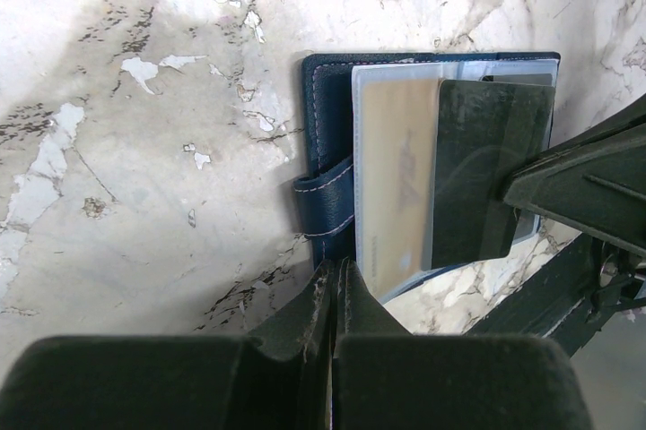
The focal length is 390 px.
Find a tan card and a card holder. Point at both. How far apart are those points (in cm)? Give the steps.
Tan card: pixel (400, 102), depth ≈ 13.9 cm
Card holder: pixel (324, 190), depth ≈ 12.9 cm
Offset across the image ≈ 4.2 cm
Depth offset = 13.9 - 12.9 = 1.0 cm
Straight-line distance = √(offset across the image² + depth offset²) = √(4.2² + 1.0²) = 4.3 cm
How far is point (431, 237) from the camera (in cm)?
17.5
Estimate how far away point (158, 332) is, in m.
0.12
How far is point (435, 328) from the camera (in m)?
0.21
